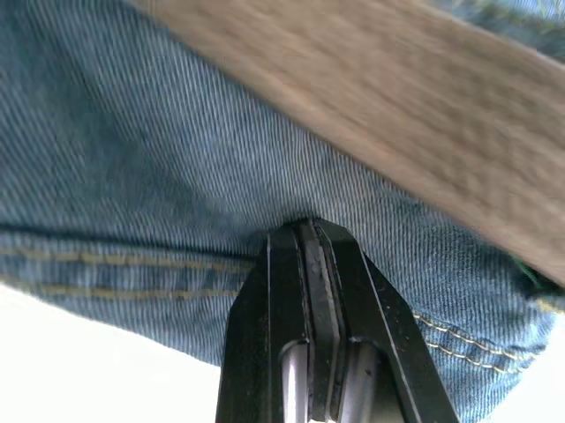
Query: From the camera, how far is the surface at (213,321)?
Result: 9.2 cm
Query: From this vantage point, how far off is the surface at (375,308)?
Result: 6.1 cm
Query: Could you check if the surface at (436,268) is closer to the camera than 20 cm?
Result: Yep
